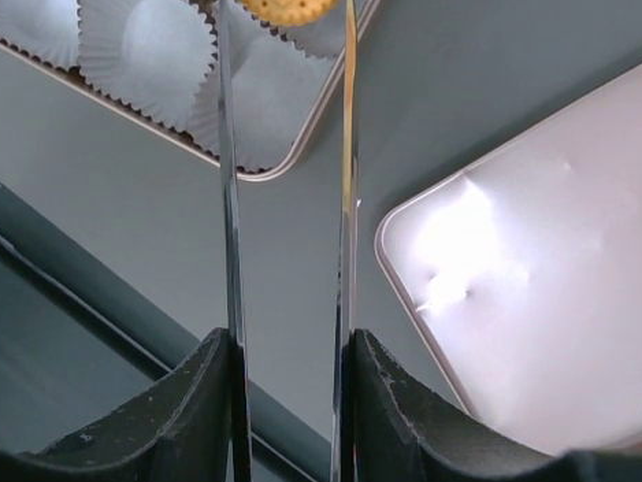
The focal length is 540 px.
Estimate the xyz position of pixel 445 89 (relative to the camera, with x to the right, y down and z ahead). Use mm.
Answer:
(61, -74, 268)

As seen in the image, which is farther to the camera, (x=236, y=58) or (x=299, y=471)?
(x=299, y=471)

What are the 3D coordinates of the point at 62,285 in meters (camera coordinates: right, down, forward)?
(-0.158, 0.027, 0.321)

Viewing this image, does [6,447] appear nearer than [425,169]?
No

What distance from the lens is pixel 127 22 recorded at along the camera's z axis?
9.90 inches

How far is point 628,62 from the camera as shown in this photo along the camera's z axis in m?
0.258

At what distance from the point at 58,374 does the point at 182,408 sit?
10.96 inches

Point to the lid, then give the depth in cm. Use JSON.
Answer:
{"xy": [582, 247], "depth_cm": 27.7}

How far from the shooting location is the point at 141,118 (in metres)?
0.252

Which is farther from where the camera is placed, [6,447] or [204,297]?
[6,447]

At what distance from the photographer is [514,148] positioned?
0.885ft

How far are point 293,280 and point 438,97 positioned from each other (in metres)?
0.121

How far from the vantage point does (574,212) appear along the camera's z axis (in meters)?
0.274

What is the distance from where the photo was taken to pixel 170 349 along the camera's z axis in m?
0.321

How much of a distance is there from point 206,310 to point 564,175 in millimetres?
205

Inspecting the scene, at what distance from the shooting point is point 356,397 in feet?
0.425

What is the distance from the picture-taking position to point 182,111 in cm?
25.3

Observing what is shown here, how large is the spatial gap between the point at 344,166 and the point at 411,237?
0.051 metres
